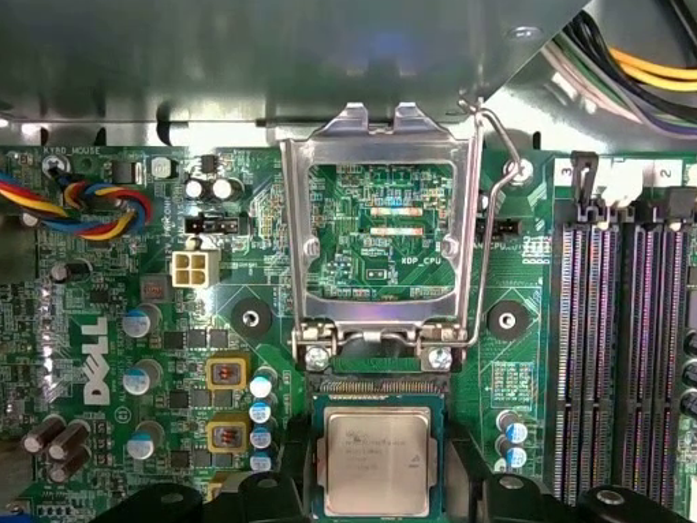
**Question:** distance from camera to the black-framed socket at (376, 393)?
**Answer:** It's about 0.154 m away.

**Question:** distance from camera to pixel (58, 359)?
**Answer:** It's about 0.160 m away.

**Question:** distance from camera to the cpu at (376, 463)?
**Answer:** It's about 0.151 m away.

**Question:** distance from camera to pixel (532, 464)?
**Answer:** It's about 0.160 m away.

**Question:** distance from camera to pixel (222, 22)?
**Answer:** It's about 0.084 m away.

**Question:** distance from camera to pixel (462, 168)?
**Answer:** It's about 0.130 m away.

